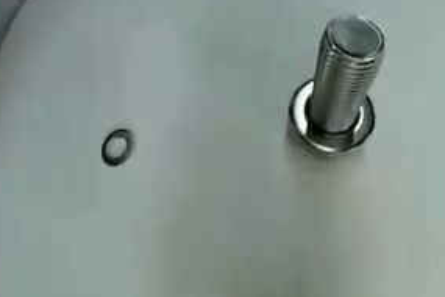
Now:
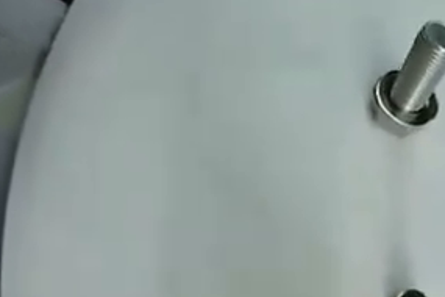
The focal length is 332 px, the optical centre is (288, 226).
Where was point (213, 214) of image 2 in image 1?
[107, 236]
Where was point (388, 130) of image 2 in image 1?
[311, 153]
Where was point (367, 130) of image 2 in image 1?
[285, 150]
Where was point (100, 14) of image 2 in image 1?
[52, 5]
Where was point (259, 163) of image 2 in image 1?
[157, 183]
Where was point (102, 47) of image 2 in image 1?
[44, 42]
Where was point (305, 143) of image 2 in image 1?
[208, 162]
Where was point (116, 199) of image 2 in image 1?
[31, 208]
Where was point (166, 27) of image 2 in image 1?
[102, 21]
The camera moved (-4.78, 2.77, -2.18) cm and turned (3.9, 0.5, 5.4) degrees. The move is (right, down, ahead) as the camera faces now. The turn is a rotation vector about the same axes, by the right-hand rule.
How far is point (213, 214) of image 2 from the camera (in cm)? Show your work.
In image 1: (107, 236)
Lens distortion: too large to triangulate
Estimated depth ≈ 15.9 cm
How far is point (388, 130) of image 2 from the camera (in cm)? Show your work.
In image 1: (311, 153)
Lens distortion: too large to triangulate
Estimated depth ≈ 16.9 cm
